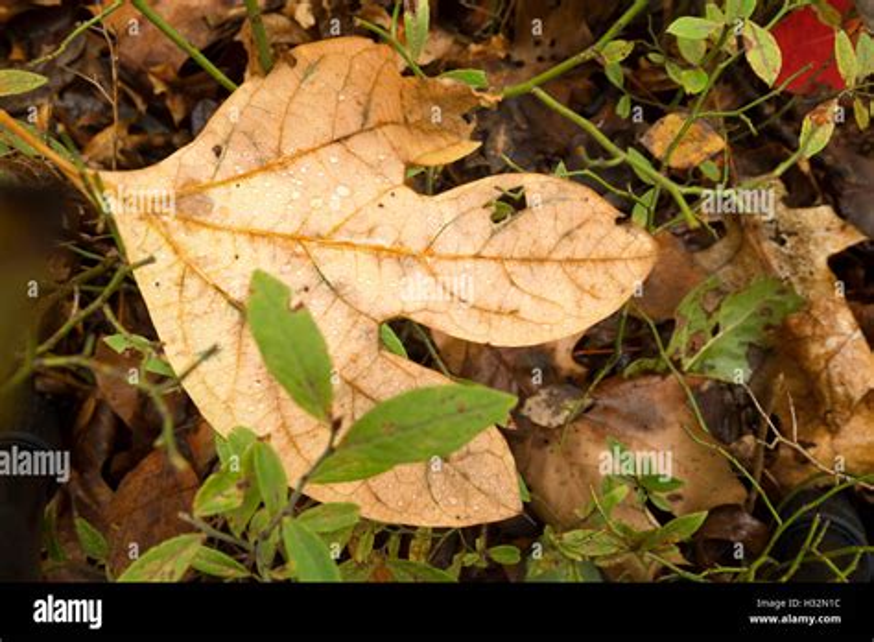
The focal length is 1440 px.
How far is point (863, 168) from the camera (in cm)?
42.7
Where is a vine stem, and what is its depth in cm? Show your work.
Position in the image: (620, 154)
Edge pixels: (535, 87), (699, 224)
Apparent size = √((699 - 535)² + (224 - 87)²) = 214 px
Real size ≈ 5.1 cm
Distance from the camera = focal length · real size / apparent size = 1440 · 5.1 / 214 = 34.3 cm
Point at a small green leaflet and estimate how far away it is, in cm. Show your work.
Position in the image: (413, 430)
Edge pixels: (312, 476), (511, 395)
Apparent size = √((511 - 312)² + (476 - 395)²) = 215 px
Real size ≈ 4.0 cm
Distance from the camera = focal length · real size / apparent size = 1440 · 4.0 / 215 = 26.8 cm
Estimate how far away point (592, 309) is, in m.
0.33
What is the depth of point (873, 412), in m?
0.40
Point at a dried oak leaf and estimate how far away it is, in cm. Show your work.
Position in the image: (362, 259)
Edge pixels: (102, 176), (578, 331)
Apparent size = √((578 - 102)² + (331 - 176)²) = 501 px
Real size ≈ 11.4 cm
Distance from the camera = focal length · real size / apparent size = 1440 · 11.4 / 501 = 32.8 cm
